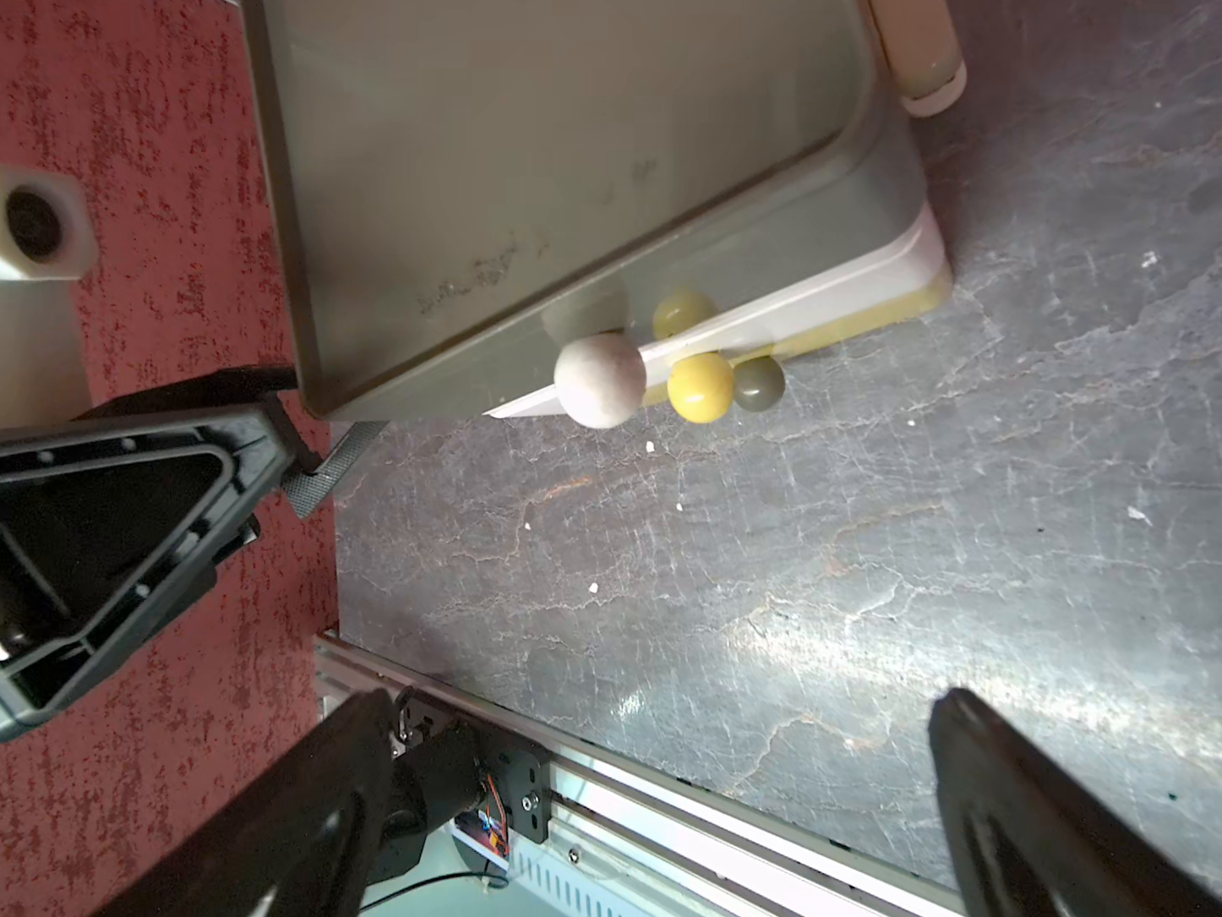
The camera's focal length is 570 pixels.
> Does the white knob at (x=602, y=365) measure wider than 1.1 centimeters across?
Yes
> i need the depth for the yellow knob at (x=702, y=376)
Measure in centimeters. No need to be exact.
23 centimeters
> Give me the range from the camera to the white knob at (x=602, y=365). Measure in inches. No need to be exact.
6 inches
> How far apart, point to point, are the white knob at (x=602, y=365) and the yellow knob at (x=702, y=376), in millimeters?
76 millimeters
